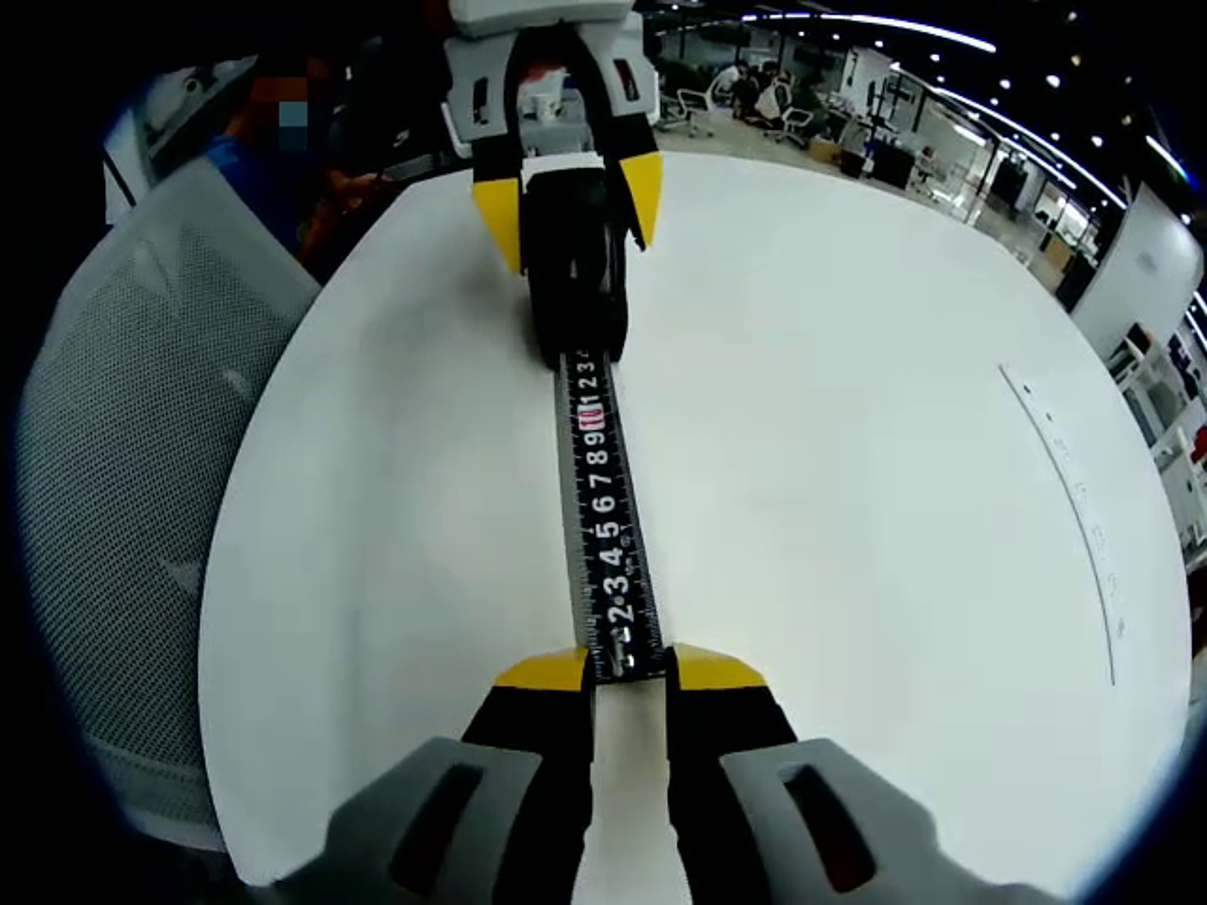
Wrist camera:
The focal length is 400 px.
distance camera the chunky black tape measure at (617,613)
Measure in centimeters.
11.9 cm
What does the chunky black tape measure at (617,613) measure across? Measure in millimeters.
24 mm
